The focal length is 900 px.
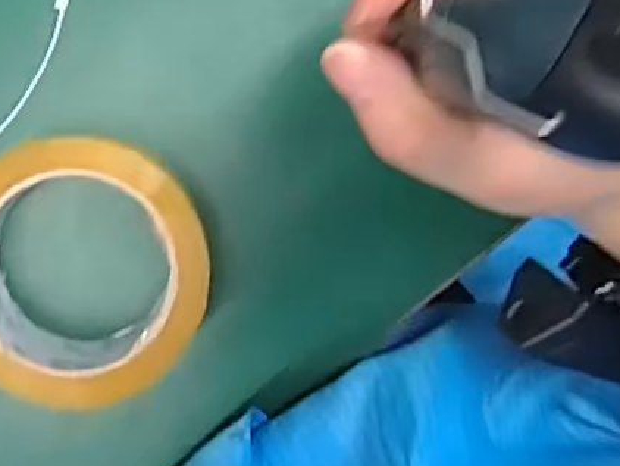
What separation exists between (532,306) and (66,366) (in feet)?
0.594

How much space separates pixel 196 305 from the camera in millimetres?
349

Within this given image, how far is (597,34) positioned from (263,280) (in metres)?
0.300

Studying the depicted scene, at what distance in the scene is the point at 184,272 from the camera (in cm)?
34.6

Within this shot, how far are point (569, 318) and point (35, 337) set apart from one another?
0.685 feet

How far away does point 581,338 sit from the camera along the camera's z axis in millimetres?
349

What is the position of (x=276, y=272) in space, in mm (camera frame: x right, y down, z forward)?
(-17, 19, 449)

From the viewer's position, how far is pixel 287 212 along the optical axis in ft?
1.452

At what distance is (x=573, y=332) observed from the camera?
346mm

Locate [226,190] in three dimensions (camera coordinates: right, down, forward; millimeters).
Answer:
(-42, -21, 447)

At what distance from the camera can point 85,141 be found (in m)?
0.336

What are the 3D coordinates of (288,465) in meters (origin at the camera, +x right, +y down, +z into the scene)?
(-0.009, 0.092, 0.364)

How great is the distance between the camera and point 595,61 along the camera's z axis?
0.167 metres

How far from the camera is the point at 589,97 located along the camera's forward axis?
172mm

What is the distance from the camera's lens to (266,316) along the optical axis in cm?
45.1
